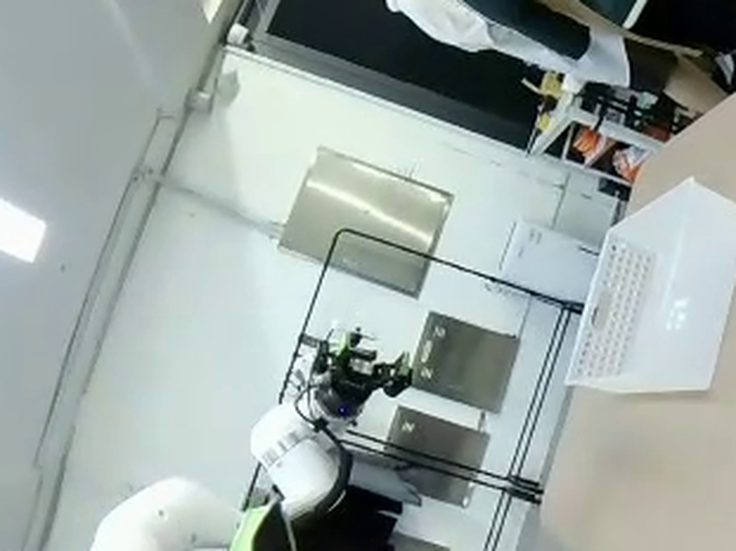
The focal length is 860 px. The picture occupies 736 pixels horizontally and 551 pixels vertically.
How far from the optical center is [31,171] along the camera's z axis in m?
2.96

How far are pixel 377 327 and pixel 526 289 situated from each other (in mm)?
767

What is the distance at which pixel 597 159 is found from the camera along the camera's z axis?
11.570 feet

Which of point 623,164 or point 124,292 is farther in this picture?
point 124,292

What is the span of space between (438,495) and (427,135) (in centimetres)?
184.7

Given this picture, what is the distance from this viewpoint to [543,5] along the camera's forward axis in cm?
219.3

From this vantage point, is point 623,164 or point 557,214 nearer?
point 623,164

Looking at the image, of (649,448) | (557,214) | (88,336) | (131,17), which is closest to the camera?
(649,448)

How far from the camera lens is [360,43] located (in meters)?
4.60

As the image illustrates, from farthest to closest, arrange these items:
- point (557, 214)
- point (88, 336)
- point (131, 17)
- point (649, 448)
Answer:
point (557, 214) > point (88, 336) > point (131, 17) > point (649, 448)

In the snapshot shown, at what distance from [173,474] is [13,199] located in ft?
5.91

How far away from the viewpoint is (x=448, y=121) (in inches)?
177.98

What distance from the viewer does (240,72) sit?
14.741ft

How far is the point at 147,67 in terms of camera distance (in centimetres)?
369.7

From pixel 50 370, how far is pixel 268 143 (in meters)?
1.60

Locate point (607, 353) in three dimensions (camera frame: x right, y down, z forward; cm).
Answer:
(29.5, 9.8, 103.9)

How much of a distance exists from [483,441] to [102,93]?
2.42 metres

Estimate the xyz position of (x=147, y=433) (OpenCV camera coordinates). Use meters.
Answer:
(-1.116, 0.782, 4.189)

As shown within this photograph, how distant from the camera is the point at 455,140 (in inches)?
176.37

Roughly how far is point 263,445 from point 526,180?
335.3 centimetres

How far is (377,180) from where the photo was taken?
4.42 metres

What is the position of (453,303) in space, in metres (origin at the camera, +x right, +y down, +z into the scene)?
(0.423, 0.143, 4.291)
